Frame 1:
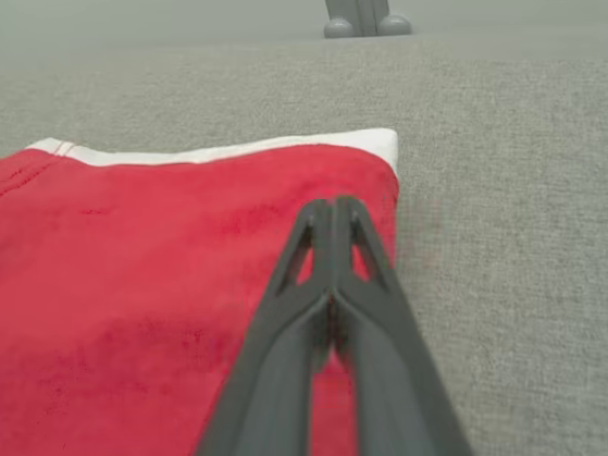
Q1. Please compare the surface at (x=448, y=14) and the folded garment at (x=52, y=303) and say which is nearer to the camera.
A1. Going with the folded garment at (x=52, y=303).

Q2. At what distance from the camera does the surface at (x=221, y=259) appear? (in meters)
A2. Maybe 0.159 m.

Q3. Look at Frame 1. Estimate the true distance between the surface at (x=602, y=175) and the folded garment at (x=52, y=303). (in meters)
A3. It's about 0.199 m.

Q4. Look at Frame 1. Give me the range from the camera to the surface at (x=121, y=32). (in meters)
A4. Maybe 0.748 m.

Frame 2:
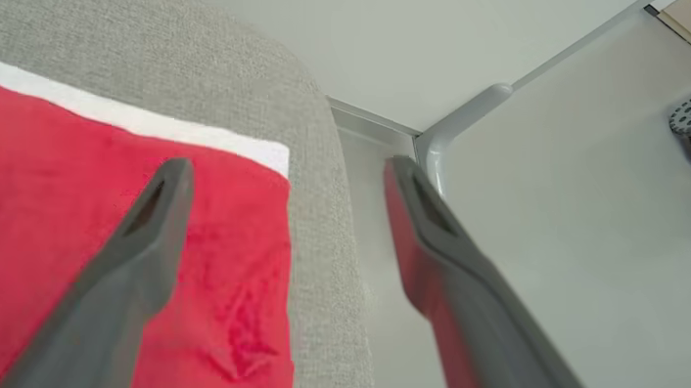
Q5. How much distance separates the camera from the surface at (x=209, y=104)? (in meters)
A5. Roughly 0.252 m from the viewpoint.

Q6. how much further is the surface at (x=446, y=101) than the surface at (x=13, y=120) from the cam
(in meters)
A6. About 0.715 m further away.

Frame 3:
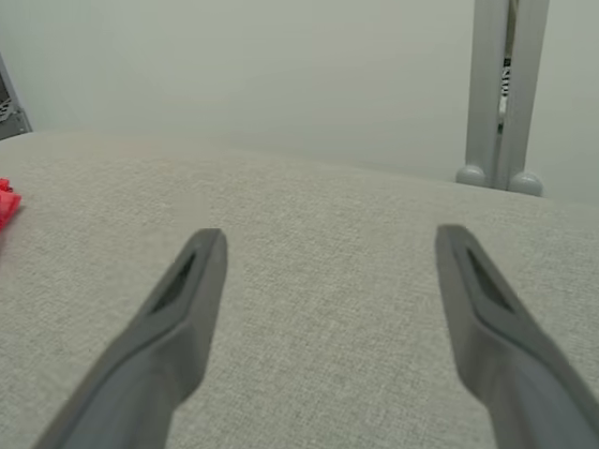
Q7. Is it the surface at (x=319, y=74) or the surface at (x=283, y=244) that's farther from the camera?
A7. Looks like the surface at (x=319, y=74).

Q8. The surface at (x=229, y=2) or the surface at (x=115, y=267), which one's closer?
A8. The surface at (x=115, y=267), it seems.

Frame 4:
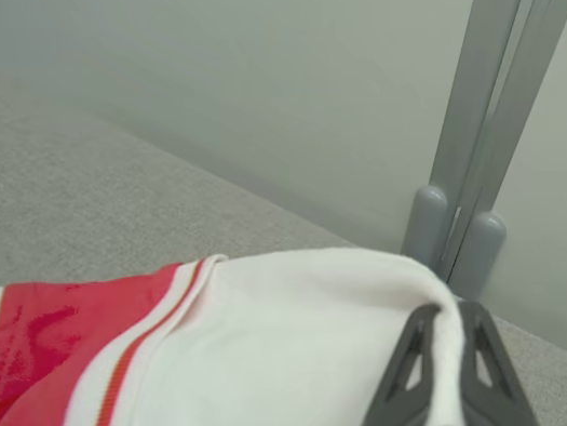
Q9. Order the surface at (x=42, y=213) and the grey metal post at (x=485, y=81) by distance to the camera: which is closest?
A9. It's the surface at (x=42, y=213).

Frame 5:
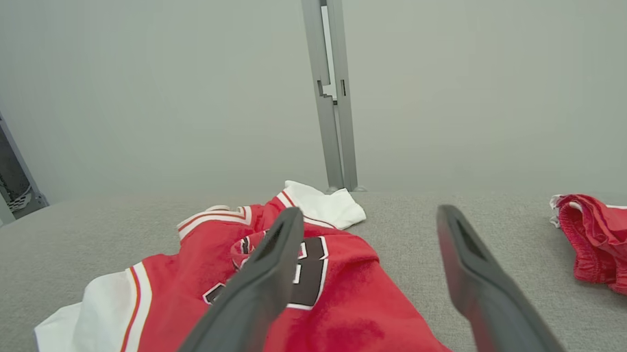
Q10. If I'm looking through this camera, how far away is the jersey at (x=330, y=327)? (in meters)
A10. About 0.227 m.

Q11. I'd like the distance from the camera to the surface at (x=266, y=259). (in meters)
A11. Maybe 0.086 m.

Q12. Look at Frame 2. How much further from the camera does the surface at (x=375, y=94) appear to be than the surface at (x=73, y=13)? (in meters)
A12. About 0.587 m.

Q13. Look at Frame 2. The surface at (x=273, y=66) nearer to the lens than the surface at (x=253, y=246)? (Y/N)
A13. N

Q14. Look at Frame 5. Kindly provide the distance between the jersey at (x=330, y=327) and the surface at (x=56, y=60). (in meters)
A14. Around 1.049 m, point to point.

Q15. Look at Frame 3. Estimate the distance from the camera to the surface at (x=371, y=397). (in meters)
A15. 0.238 m or so.

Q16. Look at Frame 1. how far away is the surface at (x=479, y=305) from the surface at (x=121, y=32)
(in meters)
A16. approx 0.722 m

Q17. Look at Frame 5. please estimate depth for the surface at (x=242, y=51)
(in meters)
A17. Maybe 0.787 m.

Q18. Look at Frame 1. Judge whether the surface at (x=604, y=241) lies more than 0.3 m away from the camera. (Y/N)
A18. N

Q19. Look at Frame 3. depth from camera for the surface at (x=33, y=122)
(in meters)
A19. Maybe 1.140 m.

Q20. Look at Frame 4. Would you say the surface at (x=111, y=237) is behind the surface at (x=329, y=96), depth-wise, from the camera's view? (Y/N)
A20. N

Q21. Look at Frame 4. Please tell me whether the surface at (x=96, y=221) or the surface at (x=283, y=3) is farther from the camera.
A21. Probably the surface at (x=283, y=3).

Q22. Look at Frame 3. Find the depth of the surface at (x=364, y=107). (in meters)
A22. Maybe 0.730 m.

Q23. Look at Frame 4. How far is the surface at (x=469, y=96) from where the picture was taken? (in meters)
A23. Looks like 0.480 m.

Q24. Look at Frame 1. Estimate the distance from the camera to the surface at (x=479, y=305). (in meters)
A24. 0.178 m or so.

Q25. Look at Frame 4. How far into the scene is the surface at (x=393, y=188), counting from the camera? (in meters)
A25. Its depth is about 0.585 m.

